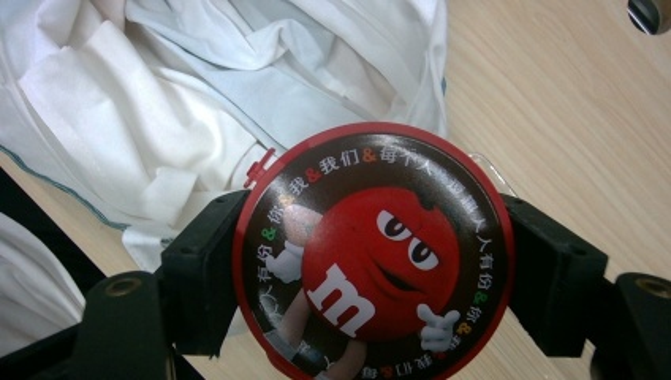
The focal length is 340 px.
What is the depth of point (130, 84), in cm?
25.4
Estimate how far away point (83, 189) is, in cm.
21.5
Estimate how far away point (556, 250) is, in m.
0.063
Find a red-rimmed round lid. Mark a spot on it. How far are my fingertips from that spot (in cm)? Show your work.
Where the fingertips would meet: at (361, 216), depth ≈ 11.2 cm
Red-rimmed round lid: at (374, 254), depth ≈ 6.8 cm
Ahead = object depth - fingertip depth = 6.8 - 11.2 = -4.4 cm
Right of the fingertips ≈ -0.1 cm
Down from the fingertips ≈ 0.4 cm
Straight-line distance = √(ahead² + right² + down²) = √((-4.4)² + (-0.1)² + 0.4²) = 4.4 cm
